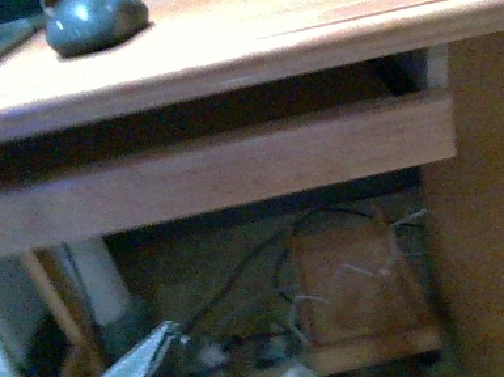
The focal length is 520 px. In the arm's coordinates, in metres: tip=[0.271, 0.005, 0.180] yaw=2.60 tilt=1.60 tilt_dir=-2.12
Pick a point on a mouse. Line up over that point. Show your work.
Mouse: at (96, 18)
Spot straight below the gripper: (353, 343)
Error right in the image ≈ -0.158 m
Error up in the image ≈ 0.318 m
Image right, in the arm's axes = (cos(yaw), sin(yaw)) = (cos(2.60), sin(2.60)) = (-0.857, 0.516)
Image up, in the arm's axes = (-sin(yaw), cos(yaw)) = (-0.516, -0.857)
Move = error right · image right + error up · image up = -0.158 · (-0.857, 0.516) + 0.318 · (-0.516, -0.857) = (-0.029, -0.354) m
Goal = tip + move = (0.271, 0.005) + (-0.029, -0.354) = (0.242, -0.349) m
Distance to move = √((-0.029)² + (-0.354)²) = 0.355 m
Already lined up (within 0.02 m)? 0.355 ≥ 0.02, so no
